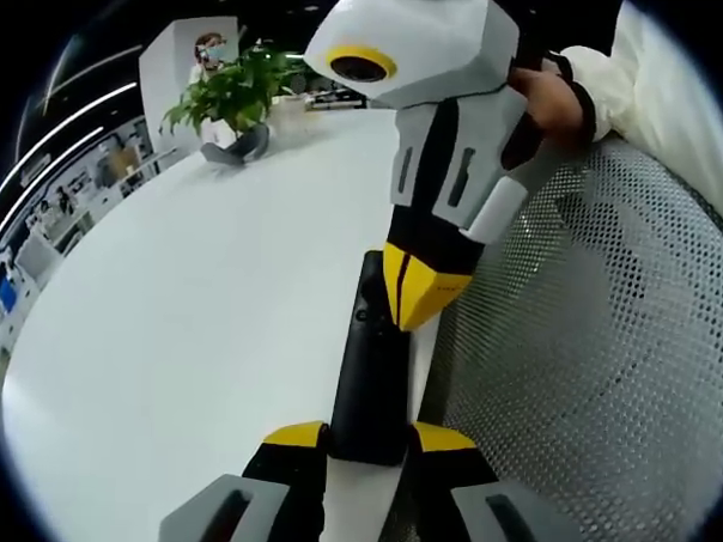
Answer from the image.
1. Can you tell how far the remote at (372, 372) is from the camera?
129 mm
2. Along the viewing direction, how far away is point (369, 505)?
83 mm
3. Is the camera closer to the large white table at (193, 323) than to the potted plant at (234, 98)? Yes or no?
Yes
4. How far is point (303, 330) from where the picture was taken?
168 mm
